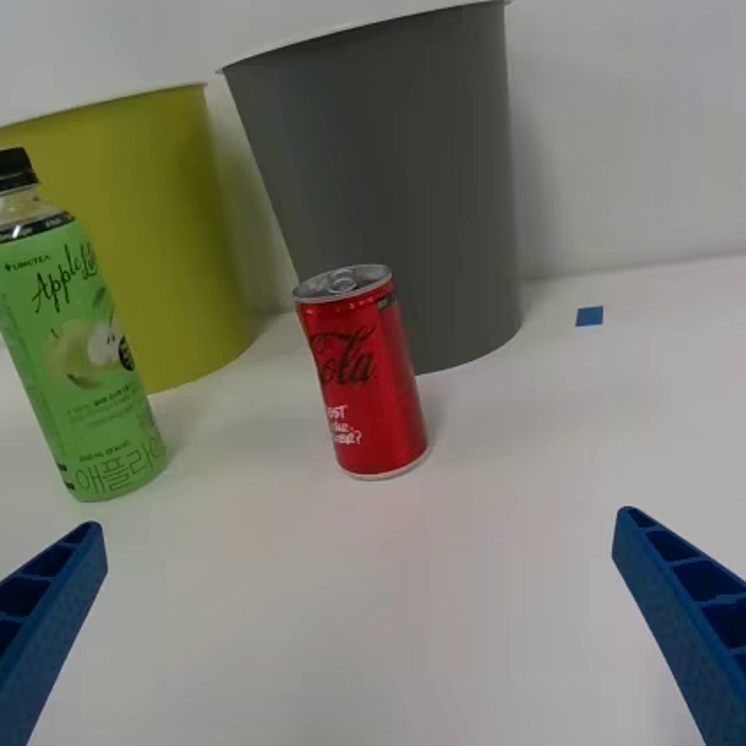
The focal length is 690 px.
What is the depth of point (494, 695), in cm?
23.0
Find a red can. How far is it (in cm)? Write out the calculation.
Position in the image: (355, 335)
Endpoints: (338, 269), (387, 476)
Size in pixels = sqrt((387 - 338)^2 + (476 - 269)^2) = 213 px
True size: about 11.4 cm
Depth = focal length * true size / size in pixels = 690 * 11.4 / 213 = 36.9 cm
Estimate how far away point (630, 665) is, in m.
0.229
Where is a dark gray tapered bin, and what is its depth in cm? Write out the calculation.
Position in the image: (411, 147)
Endpoints: (362, 28), (442, 368)
Size in pixels = sqrt((442 - 362)^2 + (368 - 28)^2) = 349 px
True size: about 22.7 cm
Depth = focal length * true size / size in pixels = 690 * 22.7 / 349 = 44.9 cm
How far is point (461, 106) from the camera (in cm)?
42.9
